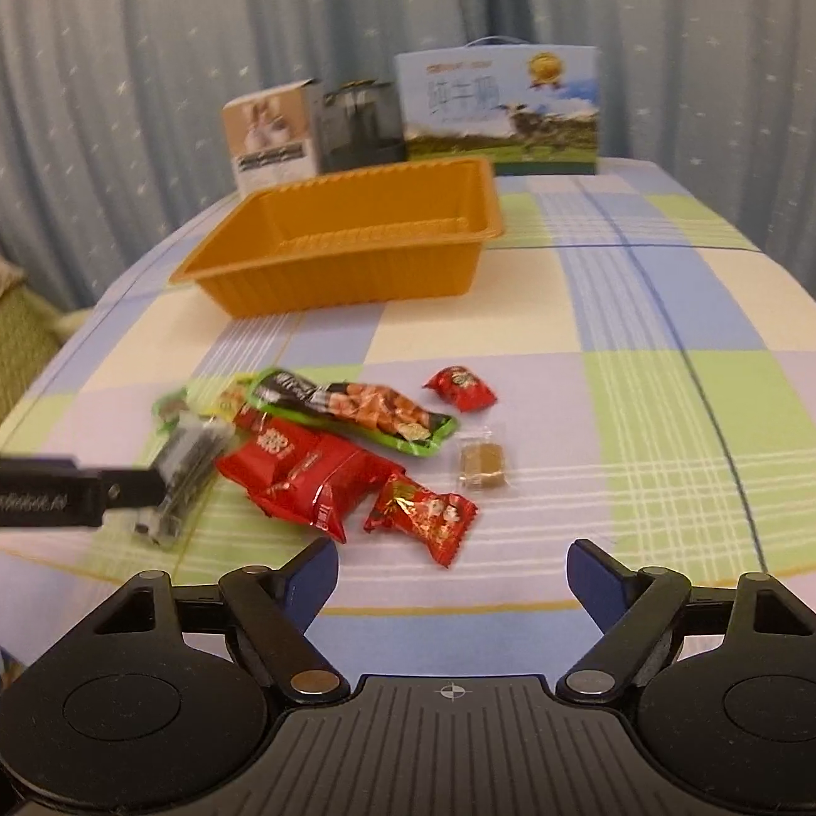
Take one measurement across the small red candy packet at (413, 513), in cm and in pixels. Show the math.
Real size ≈ 4.4 cm
Endpoints: (377, 497), (463, 536)
Size in the image = √((463 - 377)² + (536 - 497)²) = 94 px
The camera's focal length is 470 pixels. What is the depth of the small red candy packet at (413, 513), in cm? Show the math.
Depth = focal length × real size / size in the image = 470 × 4.4 / 94 = 22.0 cm
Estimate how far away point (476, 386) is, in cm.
26.9
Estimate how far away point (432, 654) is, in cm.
17.6
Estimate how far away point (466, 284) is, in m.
0.359
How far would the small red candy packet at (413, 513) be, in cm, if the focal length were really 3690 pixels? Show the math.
Depth = focal length × real size / size in the image = 3690 × 4.4 / 94 = 172.7 cm
